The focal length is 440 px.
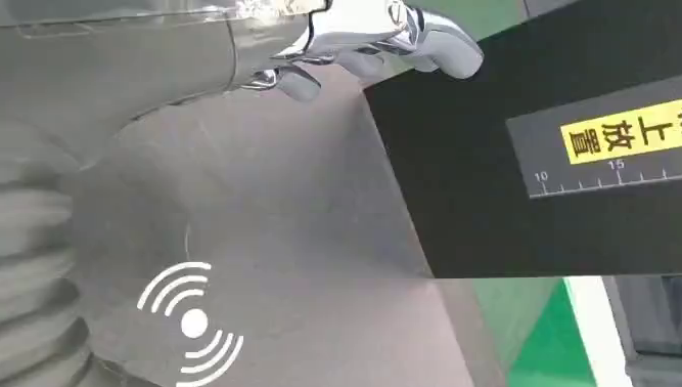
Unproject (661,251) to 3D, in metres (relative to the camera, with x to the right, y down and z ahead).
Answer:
(0.160, 0.029, 0.207)

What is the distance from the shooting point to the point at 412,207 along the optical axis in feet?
0.997

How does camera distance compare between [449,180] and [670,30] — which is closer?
[670,30]

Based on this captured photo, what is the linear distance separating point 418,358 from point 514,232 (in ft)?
0.355

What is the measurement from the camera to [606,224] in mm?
220

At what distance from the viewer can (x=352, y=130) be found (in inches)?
11.21

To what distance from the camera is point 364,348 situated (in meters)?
0.265

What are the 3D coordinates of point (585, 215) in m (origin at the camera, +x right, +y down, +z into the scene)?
(0.131, 0.012, 0.226)

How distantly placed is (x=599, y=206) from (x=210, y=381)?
0.209m

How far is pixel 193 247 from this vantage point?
20.2 centimetres

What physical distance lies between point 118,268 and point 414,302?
0.189m

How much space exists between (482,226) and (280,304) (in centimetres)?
13.1

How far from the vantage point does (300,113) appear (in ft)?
0.837

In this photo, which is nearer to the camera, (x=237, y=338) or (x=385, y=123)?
(x=237, y=338)

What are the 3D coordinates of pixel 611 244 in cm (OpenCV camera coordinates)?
(14.4, 2.7, 22.1)

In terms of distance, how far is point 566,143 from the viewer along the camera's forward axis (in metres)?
0.220

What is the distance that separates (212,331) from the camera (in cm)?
20.5

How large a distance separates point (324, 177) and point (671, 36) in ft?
0.607

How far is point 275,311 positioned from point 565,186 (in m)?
0.167

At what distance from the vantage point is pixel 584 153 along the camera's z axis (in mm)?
215
